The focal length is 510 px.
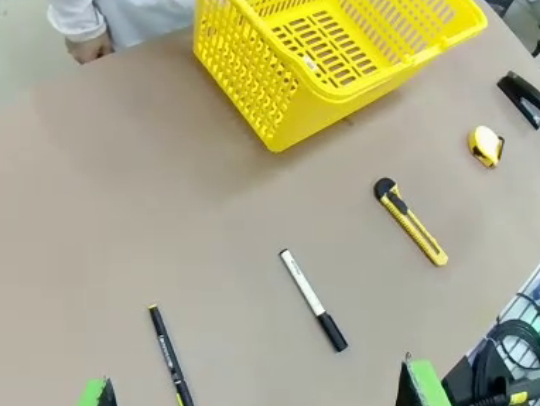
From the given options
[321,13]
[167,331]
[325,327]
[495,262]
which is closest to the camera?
[167,331]

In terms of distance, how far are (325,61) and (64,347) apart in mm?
540

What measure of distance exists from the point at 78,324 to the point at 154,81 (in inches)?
12.86

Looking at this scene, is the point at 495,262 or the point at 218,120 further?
the point at 495,262

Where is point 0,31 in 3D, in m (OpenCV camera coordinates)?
(-0.932, -0.617, 1.562)

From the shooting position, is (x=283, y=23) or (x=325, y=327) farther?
(x=283, y=23)

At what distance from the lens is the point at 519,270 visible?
736 mm

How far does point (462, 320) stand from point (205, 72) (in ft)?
1.60

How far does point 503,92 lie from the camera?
0.90 m

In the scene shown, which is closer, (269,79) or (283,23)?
(269,79)

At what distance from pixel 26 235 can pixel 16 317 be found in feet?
0.30

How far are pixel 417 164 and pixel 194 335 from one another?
41.7 cm

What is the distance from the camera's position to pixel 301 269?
608 mm

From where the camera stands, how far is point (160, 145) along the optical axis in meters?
0.61

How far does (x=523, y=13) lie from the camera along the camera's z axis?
301.9 centimetres

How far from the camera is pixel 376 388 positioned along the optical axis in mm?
580

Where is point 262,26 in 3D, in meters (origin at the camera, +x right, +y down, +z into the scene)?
(-0.005, -0.174, 0.486)

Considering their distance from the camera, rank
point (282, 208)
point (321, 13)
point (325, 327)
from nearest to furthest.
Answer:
point (325, 327) < point (282, 208) < point (321, 13)

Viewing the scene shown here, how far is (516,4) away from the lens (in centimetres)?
303.2

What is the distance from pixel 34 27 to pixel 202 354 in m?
1.54

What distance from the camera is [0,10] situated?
5.242ft

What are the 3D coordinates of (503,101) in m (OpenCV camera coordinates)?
(0.444, -0.193, 0.889)

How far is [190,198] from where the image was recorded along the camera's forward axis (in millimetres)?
596
